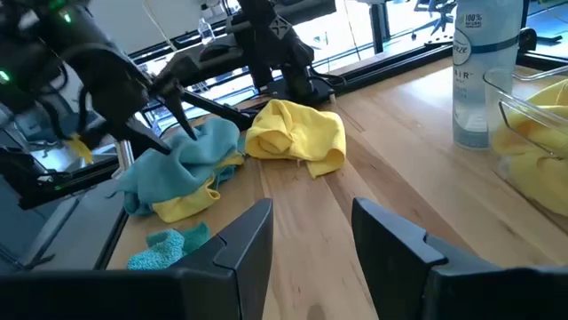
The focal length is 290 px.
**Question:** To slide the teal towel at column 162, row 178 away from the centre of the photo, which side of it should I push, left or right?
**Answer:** right

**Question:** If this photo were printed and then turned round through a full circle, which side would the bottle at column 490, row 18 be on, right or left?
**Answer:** right

